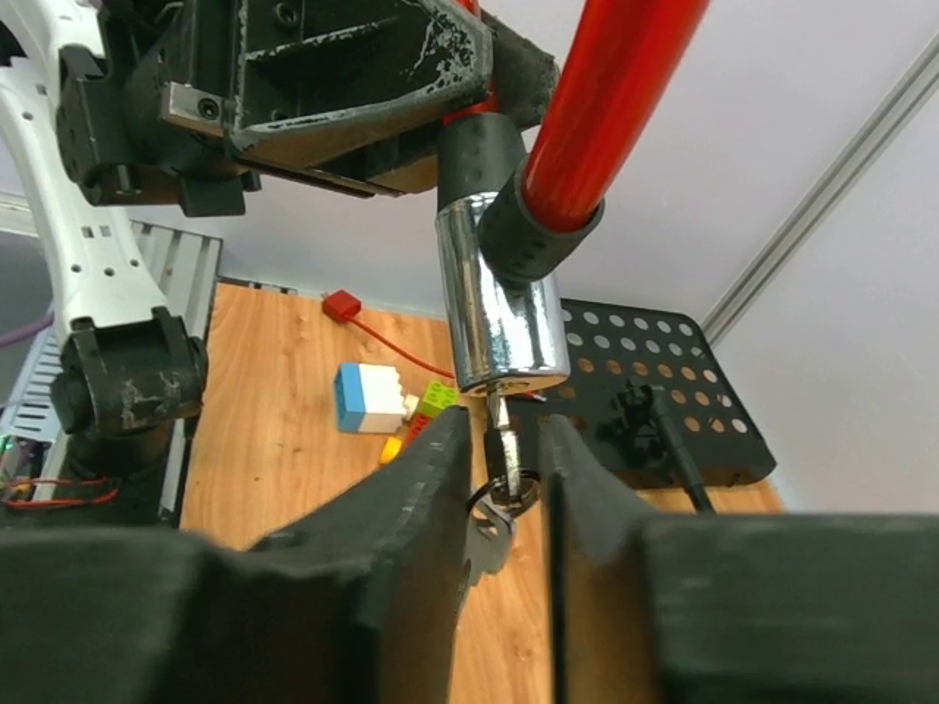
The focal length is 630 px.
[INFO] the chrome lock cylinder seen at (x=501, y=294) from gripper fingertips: 3.8 centimetres
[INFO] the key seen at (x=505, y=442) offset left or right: Right: 0.1 centimetres
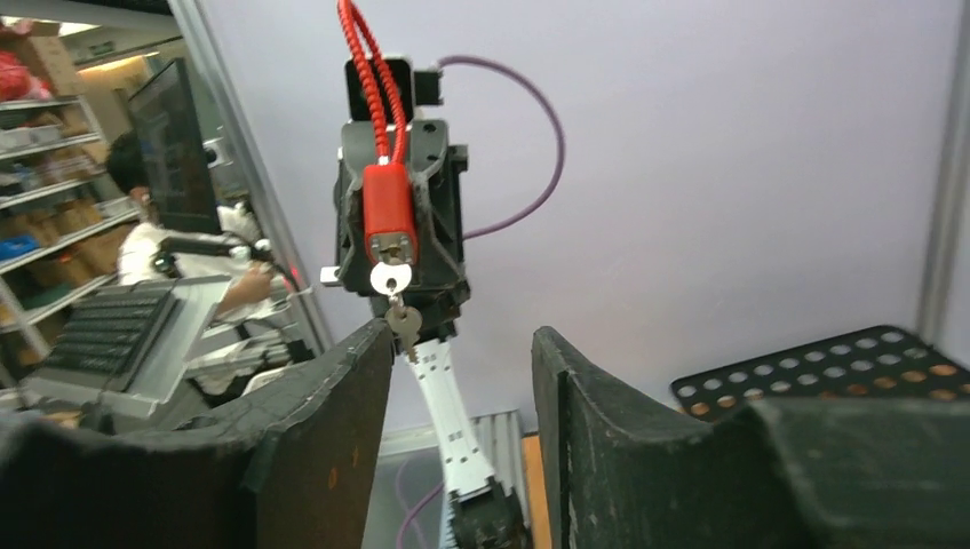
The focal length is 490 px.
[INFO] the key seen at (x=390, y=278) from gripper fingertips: 5.1 centimetres
